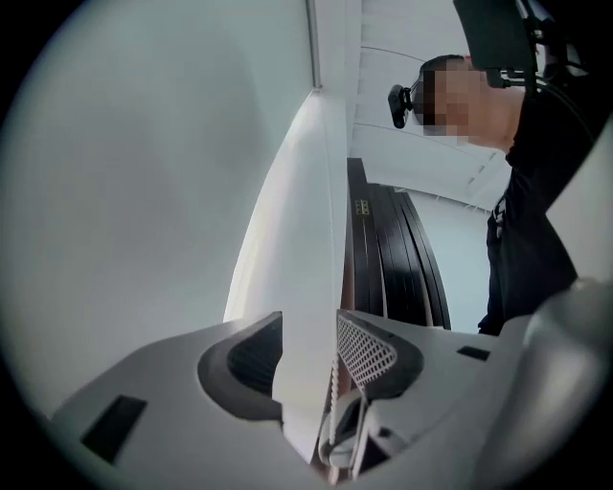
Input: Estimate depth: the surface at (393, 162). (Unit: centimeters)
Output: Around 138.6 cm.
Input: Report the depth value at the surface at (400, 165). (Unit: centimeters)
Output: I'd estimate 138.8 cm.
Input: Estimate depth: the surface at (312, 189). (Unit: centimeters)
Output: It's 33.5 cm away.
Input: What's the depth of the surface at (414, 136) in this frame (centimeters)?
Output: 106.0 cm.
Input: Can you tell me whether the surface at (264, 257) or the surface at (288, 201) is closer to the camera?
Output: The surface at (264, 257), by the look of it.
